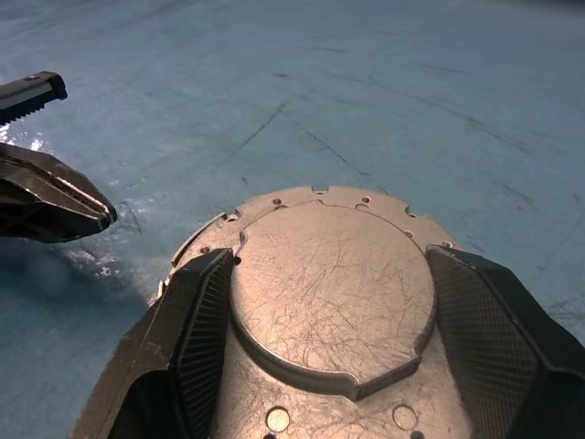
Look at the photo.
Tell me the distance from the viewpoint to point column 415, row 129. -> About 22.6cm.
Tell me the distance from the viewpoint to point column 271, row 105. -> About 26.3cm.
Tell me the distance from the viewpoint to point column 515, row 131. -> About 21.6cm.
